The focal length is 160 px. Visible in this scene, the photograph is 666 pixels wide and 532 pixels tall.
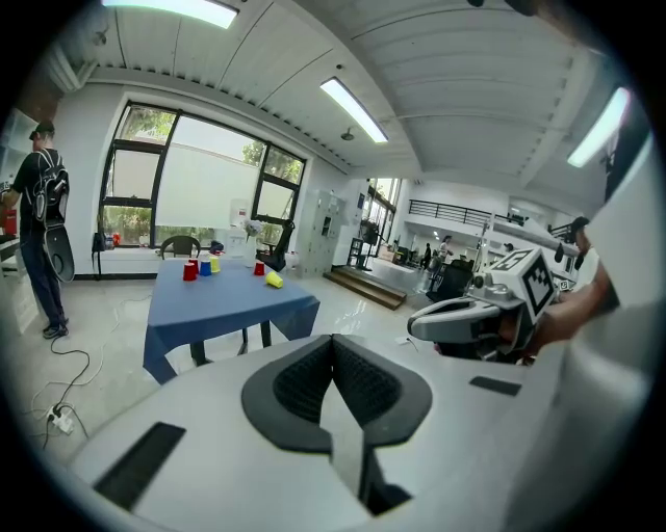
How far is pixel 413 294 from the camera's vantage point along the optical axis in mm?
3095

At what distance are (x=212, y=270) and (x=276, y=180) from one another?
281.4cm

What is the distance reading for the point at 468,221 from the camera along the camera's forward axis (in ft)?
11.977

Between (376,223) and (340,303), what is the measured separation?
3.350 meters

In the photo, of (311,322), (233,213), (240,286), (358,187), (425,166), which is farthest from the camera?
(358,187)

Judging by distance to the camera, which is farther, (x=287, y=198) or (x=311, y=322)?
(x=287, y=198)

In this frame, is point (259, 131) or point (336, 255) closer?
point (259, 131)

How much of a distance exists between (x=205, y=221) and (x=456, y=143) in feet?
13.945

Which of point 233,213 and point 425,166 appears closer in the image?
point 233,213

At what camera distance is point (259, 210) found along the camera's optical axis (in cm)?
295.1

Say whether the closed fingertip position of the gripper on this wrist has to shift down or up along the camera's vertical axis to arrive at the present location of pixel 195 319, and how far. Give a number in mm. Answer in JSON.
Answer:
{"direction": "down", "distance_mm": 136}

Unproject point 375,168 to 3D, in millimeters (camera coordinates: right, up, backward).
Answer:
(1088, 2254, -3456)

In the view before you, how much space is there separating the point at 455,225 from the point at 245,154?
5.624 metres

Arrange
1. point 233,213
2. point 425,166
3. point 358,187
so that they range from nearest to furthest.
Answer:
point 233,213 < point 425,166 < point 358,187

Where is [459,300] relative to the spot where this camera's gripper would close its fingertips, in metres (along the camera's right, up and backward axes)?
(0.170, -0.003, -0.068)

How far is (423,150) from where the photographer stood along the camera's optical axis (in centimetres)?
218.3

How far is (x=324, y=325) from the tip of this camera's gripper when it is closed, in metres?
1.924

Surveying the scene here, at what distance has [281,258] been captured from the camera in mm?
2399

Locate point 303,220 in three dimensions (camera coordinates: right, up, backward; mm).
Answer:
(-582, 844, -3245)

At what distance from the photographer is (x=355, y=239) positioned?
4437 mm

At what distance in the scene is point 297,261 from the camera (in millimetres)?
3312

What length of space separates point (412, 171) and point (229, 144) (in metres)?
3.597

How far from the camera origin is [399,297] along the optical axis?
9.528 feet

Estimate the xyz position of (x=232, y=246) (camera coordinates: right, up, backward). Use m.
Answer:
(-1.505, 0.209, -2.176)

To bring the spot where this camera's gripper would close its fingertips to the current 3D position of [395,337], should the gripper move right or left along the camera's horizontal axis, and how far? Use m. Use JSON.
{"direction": "right", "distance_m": 0.848}

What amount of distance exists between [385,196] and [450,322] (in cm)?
575.8

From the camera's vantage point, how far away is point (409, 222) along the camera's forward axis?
195.79 inches
